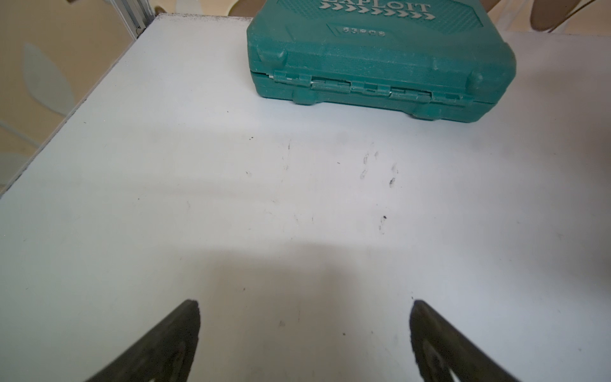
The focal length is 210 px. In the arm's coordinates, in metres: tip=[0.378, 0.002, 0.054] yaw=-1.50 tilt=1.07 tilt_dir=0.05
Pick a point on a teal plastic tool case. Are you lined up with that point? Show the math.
Teal plastic tool case: pixel (425, 60)
Where the gripper would land if lowered straight down: (302, 320)
Offset right in the picture ≈ 0.101 m
Offset up in the picture ≈ 0.173 m
Picture right, in the arm's axes = (cos(yaw), sin(yaw)) = (cos(-1.50), sin(-1.50)) = (0.071, -0.997)
Picture up, in the arm's axes = (-sin(yaw), cos(yaw)) = (0.997, 0.071)
Move = offset right × picture right + offset up × picture up = 0.101 × (0.071, -0.997) + 0.173 × (0.997, 0.071) = (0.180, -0.088) m
New position = tip + move = (0.378, 0.002) + (0.180, -0.088) = (0.558, -0.086) m
Distance to move = √(0.180² + (-0.088)²) = 0.200 m
Lined up (within 0.02 m)? 0.200 ≥ 0.02, so no
